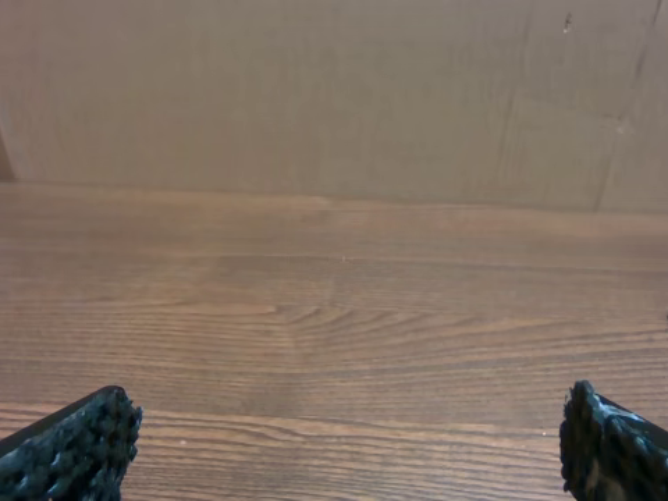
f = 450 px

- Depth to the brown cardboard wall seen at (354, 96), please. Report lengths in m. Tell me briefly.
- 0.572 meters from the camera.
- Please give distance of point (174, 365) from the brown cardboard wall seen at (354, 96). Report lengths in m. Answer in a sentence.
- It comes to 0.389 meters.
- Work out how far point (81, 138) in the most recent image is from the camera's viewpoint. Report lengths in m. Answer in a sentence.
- I'd estimate 0.631 meters.
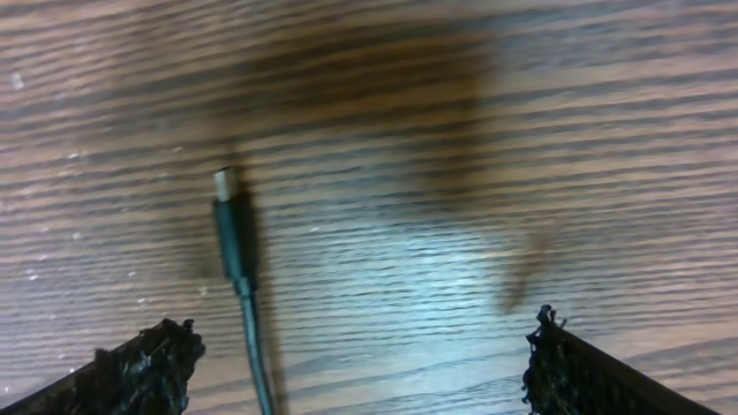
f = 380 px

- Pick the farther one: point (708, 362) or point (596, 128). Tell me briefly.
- Point (708, 362), I'd say.
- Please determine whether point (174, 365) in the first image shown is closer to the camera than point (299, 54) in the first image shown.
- yes
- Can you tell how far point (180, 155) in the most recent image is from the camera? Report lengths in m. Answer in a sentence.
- That's 0.096 meters.
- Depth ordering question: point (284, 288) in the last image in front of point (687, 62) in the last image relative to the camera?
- no
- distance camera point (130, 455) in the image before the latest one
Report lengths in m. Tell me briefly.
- Approximately 0.098 meters.
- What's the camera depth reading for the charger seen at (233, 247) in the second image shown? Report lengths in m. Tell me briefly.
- Roughly 0.093 meters.
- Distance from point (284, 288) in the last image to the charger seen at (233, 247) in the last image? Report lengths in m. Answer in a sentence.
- It comes to 0.025 meters.
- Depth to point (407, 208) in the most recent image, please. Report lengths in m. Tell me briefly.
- Depth: 0.099 meters.
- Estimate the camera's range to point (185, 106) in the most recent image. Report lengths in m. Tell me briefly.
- Somewhere near 0.091 meters.
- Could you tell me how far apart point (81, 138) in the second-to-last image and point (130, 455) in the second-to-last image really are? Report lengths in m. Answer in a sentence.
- The distance is about 0.643 meters.
